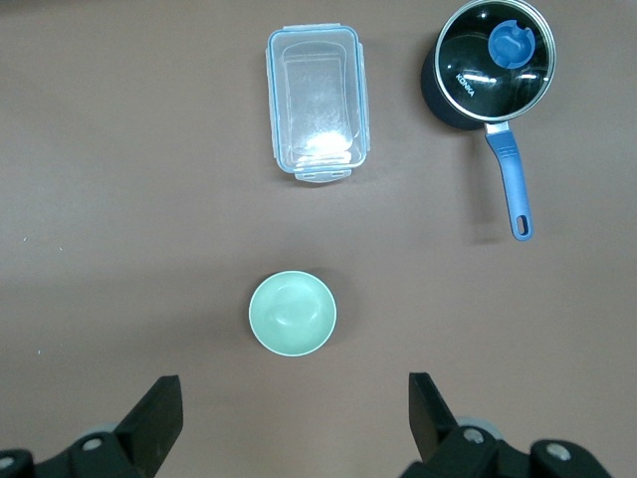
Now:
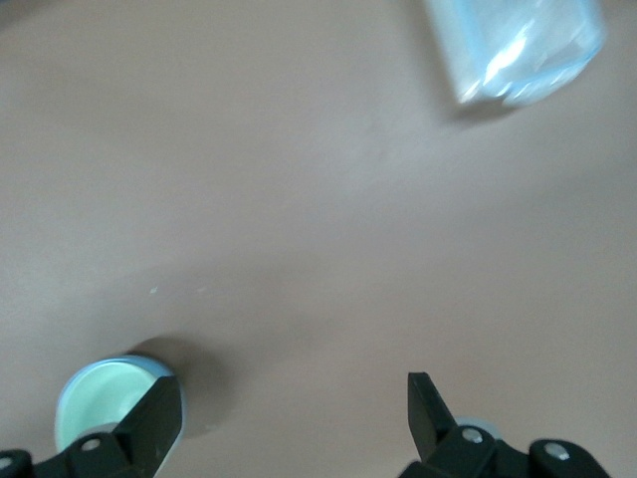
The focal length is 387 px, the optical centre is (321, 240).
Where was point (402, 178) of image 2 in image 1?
[231, 206]
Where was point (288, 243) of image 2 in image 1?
[135, 230]
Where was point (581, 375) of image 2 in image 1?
[331, 390]
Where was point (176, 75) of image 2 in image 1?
[85, 86]
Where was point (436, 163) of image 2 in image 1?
[258, 202]
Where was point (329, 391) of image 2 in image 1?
[138, 348]
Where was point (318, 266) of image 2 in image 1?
[153, 253]
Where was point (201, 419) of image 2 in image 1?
[37, 342]
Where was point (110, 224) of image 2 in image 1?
[8, 179]
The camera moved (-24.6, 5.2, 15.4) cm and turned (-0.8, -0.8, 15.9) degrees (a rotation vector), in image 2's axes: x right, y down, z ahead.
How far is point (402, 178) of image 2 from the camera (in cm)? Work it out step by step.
Match in image 1: (231, 206)
Lens distortion: small
With the camera's turn undone = (231, 206) rotated by (0.8, 0.8, -15.9) degrees = (230, 226)
Parallax in x = 230 − 402 = -172 px
Pixels from centre = 230 − 321 = -91 px
Depth = (focal length × move right − pixels from centre × move ahead) / parallax = (387 × (-24.6) − (-91) × 15.4) / (-172) = (-9520.2 − (-1401.4)) / (-172) = -8118.8 / (-172) = 47.2 cm
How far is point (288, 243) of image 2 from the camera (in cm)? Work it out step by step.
Match in image 1: (135, 230)
Lens distortion: small
With the camera's turn undone = (135, 230) rotated by (0.8, 0.8, -15.9) degrees = (145, 275)
Parallax in x = 145 − 288 = -143 px
Pixels from centre = 145 − 321 = -176 px
Depth = (focal length × move right − pixels from centre × move ahead) / parallax = (387 × (-24.6) − (-176) × 15.4) / (-143) = (-9520.2 − (-2710.4)) / (-143) = -6809.8 / (-143) = 47.6 cm
